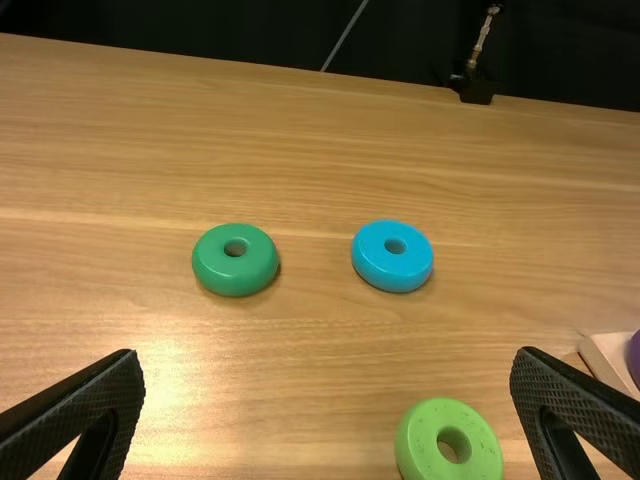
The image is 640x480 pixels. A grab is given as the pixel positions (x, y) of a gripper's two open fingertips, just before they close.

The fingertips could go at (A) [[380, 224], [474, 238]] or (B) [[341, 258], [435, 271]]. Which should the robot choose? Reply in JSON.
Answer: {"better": "B", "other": "slips"}

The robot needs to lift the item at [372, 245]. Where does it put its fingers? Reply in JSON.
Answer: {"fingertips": [[338, 242], [442, 280]]}

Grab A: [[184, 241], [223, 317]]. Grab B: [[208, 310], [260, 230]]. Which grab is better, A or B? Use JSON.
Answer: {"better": "B", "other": "slips"}

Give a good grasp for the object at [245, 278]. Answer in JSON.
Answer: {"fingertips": [[177, 266], [292, 263]]}

